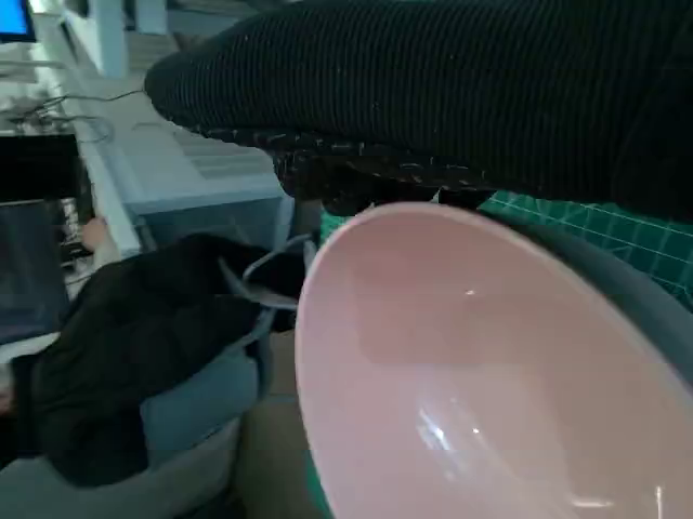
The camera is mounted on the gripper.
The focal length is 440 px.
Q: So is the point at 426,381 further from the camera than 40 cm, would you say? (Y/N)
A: N
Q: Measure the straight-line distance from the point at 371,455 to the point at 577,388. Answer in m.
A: Straight line: 0.070 m.
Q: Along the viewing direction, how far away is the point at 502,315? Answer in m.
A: The point at 502,315 sits about 0.129 m away.
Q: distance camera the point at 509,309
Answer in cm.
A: The depth is 12.6 cm.
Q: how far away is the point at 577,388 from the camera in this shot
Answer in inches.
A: The camera is 4.6 in from the point at 577,388.
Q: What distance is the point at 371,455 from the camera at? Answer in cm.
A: The depth is 14.8 cm.
